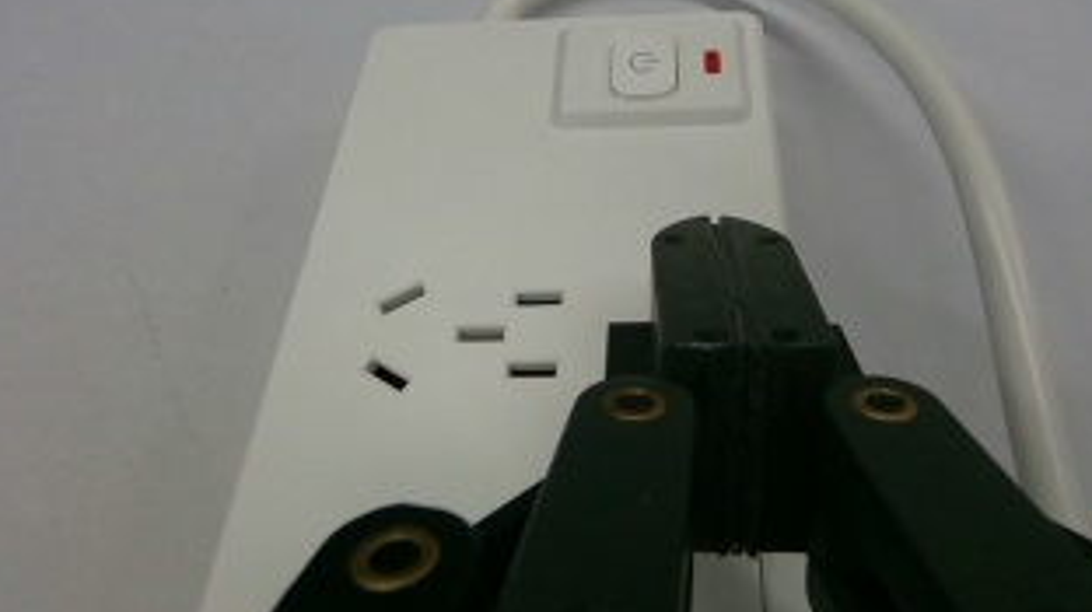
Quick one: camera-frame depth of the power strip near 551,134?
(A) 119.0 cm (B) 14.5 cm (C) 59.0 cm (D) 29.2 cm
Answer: B
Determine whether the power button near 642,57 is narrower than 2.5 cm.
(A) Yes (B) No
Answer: A
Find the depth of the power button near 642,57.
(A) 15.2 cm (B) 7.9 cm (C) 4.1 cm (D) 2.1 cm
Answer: A
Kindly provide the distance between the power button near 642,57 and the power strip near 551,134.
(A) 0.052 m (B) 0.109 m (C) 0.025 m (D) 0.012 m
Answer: C
